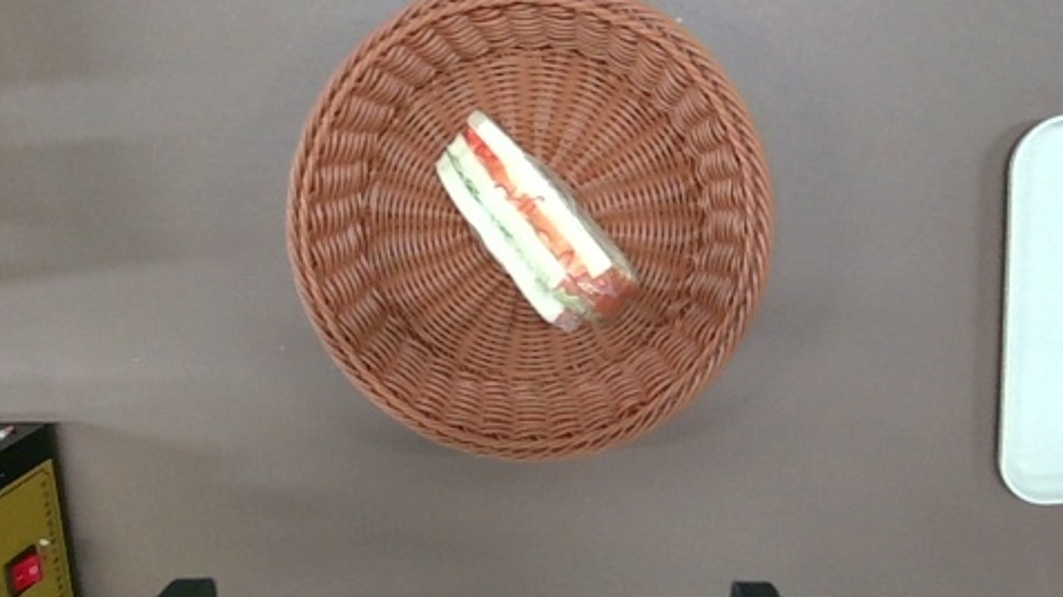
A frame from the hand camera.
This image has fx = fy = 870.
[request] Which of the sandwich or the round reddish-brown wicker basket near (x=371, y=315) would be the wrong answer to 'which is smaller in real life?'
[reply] The round reddish-brown wicker basket.
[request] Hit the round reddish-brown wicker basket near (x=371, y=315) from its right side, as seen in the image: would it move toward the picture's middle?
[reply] No.
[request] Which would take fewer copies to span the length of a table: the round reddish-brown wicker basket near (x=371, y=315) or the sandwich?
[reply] The round reddish-brown wicker basket.
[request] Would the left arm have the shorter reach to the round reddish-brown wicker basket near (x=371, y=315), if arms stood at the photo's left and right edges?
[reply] Yes.
